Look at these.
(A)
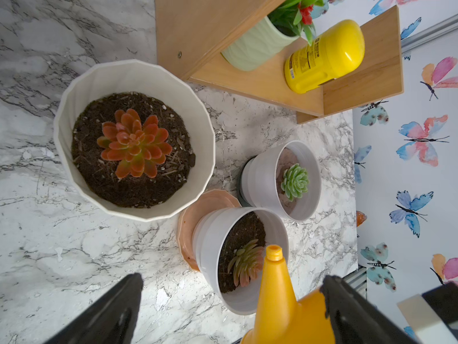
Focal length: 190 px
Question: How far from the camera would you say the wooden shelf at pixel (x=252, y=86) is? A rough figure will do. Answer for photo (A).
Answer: The depth of the wooden shelf at pixel (x=252, y=86) is 333 millimeters.

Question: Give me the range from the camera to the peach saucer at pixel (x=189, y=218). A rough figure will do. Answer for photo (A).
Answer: Relative to the camera, the peach saucer at pixel (x=189, y=218) sits at a depth of 328 millimeters.

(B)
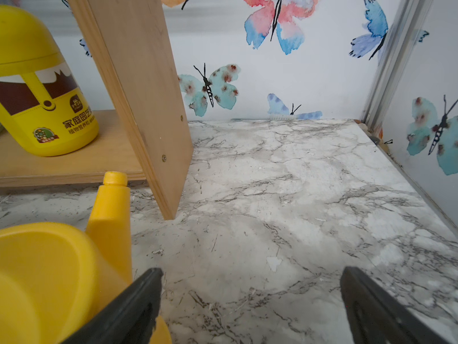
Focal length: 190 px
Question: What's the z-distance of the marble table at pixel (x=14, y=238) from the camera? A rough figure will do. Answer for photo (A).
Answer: Seen from the camera, the marble table at pixel (x=14, y=238) lies at a depth of 213 millimeters.

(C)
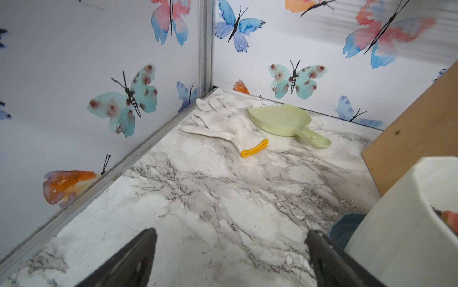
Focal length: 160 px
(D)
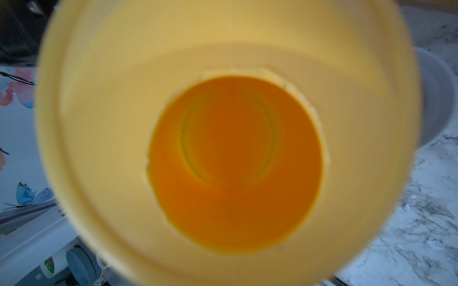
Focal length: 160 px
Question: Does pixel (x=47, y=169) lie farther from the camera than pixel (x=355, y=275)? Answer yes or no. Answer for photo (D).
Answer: no

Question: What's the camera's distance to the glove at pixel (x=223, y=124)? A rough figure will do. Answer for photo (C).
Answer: Measured from the camera, the glove at pixel (x=223, y=124) is 330 millimeters away.

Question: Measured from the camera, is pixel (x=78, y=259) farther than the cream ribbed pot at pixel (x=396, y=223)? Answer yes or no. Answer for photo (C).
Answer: yes

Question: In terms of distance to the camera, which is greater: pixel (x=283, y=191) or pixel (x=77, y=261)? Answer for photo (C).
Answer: Looking at pixel (x=283, y=191) and pixel (x=77, y=261), the one further back is pixel (x=283, y=191).

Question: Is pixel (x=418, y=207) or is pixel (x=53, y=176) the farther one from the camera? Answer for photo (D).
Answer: Measured from the camera, the farther of pixel (x=418, y=207) and pixel (x=53, y=176) is pixel (x=418, y=207).

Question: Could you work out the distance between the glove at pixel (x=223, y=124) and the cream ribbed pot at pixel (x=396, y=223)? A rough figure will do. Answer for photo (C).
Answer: The cream ribbed pot at pixel (x=396, y=223) lies at a distance from the glove at pixel (x=223, y=124) of about 271 millimeters.

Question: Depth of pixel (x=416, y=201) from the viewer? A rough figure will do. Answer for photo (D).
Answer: The camera is separated from pixel (x=416, y=201) by 283 millimeters.

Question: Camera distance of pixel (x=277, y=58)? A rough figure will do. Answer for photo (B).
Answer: Along the camera's viewing axis, pixel (x=277, y=58) is 393 millimeters out.

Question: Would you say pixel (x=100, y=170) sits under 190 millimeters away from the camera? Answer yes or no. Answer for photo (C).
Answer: no

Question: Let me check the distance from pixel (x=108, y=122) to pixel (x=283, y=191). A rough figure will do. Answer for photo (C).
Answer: A string stretched from pixel (x=108, y=122) to pixel (x=283, y=191) would measure 308 millimeters.

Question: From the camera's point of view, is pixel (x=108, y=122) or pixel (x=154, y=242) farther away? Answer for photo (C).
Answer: From the camera's viewpoint, the farther of pixel (x=154, y=242) and pixel (x=108, y=122) is pixel (x=108, y=122).

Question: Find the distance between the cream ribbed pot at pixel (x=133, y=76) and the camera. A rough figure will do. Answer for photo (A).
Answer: From where the picture was taken, the cream ribbed pot at pixel (x=133, y=76) is about 194 millimeters away.

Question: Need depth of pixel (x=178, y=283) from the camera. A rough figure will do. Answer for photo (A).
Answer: Pixel (x=178, y=283) sits 315 millimeters from the camera.

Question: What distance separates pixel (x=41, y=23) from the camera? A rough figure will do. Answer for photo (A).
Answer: Pixel (x=41, y=23) lies at roughly 238 millimeters from the camera.

